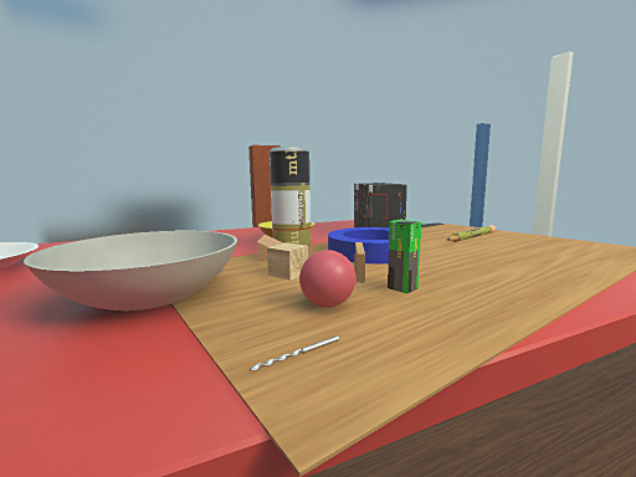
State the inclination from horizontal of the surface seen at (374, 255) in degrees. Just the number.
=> 90
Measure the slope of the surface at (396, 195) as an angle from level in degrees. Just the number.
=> 90
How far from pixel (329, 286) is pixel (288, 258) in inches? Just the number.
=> 3.6
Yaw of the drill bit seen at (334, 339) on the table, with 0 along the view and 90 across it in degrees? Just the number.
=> 55
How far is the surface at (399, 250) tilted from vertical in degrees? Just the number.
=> 0
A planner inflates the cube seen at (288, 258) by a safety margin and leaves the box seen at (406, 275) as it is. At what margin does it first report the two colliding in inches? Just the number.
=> 3.4
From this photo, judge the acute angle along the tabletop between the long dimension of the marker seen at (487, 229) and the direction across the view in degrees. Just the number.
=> 39
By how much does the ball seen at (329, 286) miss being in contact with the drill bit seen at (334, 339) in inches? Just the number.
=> 1.5
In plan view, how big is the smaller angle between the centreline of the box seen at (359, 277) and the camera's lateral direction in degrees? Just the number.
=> 86
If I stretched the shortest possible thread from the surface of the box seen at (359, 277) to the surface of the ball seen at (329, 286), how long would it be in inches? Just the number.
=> 1.6
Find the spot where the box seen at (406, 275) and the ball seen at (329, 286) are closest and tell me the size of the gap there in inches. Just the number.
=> 1.7
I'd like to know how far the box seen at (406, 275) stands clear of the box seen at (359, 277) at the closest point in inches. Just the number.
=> 1.0
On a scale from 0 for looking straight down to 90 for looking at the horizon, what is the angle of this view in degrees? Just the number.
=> 79
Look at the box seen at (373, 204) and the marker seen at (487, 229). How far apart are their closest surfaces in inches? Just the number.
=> 2.6
